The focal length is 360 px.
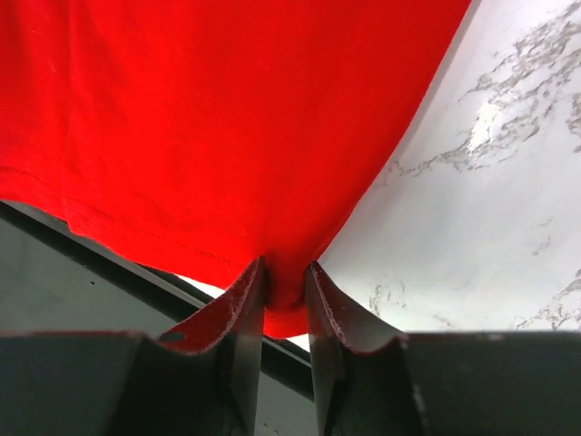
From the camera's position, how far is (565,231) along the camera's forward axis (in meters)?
0.113

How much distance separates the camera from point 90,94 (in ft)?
0.494

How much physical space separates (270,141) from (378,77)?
0.044m

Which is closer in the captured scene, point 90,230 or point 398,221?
point 398,221

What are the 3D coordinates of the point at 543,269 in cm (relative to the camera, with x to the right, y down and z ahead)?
(8.7, 1.7, 12.0)

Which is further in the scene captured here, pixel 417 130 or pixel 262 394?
pixel 262 394

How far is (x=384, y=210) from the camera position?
0.131 meters

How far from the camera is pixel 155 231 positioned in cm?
16.4

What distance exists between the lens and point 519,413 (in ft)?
0.097

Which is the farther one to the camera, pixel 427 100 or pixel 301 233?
pixel 301 233

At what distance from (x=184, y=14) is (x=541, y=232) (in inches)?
5.64

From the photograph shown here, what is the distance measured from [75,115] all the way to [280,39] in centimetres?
10.1

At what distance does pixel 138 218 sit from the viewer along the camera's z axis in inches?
6.47

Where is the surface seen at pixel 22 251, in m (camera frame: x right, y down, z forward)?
(-0.166, 0.020, 0.219)

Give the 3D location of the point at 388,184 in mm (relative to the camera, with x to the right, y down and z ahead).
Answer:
(36, -12, 127)

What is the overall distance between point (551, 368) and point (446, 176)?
0.096 meters

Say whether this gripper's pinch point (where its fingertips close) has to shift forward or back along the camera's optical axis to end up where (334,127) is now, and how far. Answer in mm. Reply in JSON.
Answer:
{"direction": "back", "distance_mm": 27}

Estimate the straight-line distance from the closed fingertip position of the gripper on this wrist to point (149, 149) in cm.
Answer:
7.7

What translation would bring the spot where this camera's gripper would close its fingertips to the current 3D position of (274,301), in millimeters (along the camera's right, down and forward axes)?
(-4, 14, 2)

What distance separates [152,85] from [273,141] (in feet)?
0.180

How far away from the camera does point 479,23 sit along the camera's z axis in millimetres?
100

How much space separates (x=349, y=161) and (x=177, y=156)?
72mm

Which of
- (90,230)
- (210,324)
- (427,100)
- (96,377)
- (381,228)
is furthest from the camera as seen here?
(90,230)

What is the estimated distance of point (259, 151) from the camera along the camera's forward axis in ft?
0.447

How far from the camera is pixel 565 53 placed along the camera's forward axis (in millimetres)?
96

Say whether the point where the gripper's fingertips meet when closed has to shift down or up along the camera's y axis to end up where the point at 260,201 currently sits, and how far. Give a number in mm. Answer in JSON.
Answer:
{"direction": "up", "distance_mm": 28}

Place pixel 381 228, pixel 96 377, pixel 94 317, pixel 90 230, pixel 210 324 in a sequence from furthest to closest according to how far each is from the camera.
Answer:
pixel 94 317 → pixel 90 230 → pixel 381 228 → pixel 210 324 → pixel 96 377
